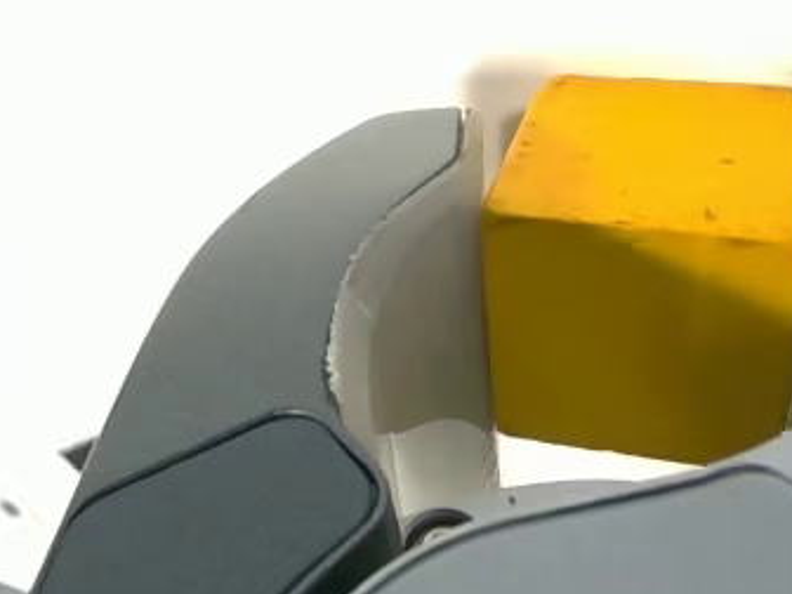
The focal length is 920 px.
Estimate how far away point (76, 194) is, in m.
0.19
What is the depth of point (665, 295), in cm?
10.9
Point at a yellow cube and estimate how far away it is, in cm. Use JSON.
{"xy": [649, 260], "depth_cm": 10.8}
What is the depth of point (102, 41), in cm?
16.6
